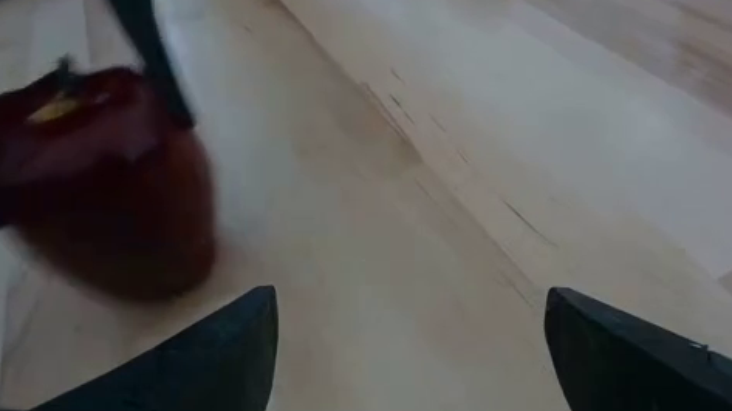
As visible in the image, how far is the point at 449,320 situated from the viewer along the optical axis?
165 millimetres

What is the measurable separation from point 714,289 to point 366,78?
187 millimetres

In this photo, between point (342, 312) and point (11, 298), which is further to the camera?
point (11, 298)

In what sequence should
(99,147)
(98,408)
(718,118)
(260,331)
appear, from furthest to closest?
(718,118), (99,147), (260,331), (98,408)

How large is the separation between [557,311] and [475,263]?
78 mm

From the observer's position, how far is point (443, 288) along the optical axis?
17.4 cm

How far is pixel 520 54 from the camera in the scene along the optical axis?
10.16 inches

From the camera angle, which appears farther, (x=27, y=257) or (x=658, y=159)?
(x=27, y=257)

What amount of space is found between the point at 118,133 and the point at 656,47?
0.777ft

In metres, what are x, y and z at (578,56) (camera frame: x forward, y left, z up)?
(0.247, -0.104, 0.073)

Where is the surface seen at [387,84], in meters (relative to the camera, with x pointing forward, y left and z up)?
(0.264, -0.011, 0.063)

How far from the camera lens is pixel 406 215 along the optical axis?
0.201 m

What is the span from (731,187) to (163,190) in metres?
0.197

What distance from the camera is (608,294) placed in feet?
0.524

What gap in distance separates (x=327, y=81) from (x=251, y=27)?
10.2cm

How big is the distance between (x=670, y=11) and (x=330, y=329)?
0.235 meters

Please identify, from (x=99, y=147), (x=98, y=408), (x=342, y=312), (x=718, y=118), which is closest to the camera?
(x=98, y=408)

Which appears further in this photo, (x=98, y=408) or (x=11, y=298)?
(x=11, y=298)

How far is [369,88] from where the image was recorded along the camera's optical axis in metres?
0.266

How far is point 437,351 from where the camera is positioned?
15.9cm

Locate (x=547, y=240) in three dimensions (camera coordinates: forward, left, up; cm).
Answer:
(17.9, -6.5, -1.3)

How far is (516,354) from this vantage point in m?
0.153

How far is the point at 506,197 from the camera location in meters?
0.196
